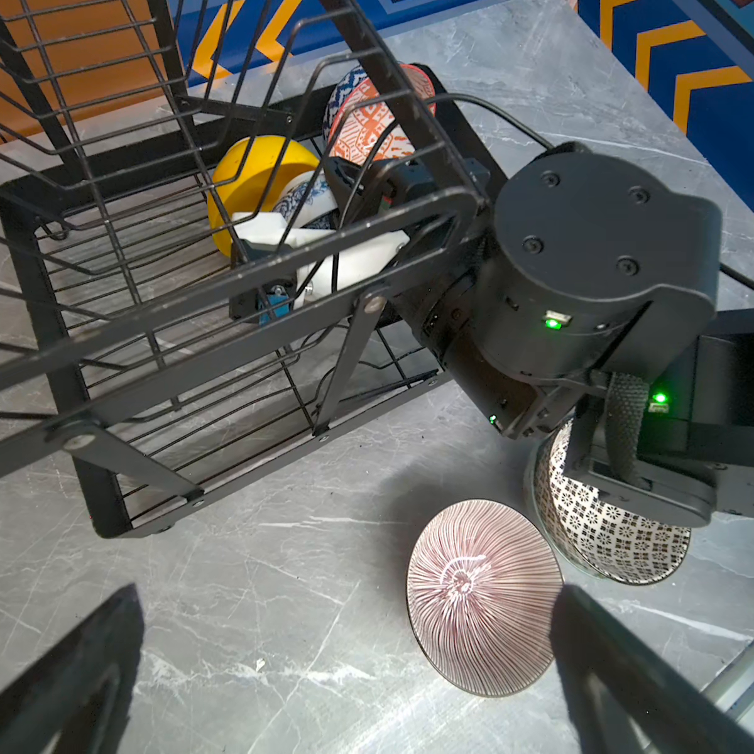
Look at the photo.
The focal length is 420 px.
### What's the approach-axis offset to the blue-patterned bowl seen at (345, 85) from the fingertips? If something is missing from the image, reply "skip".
40.0 centimeters.

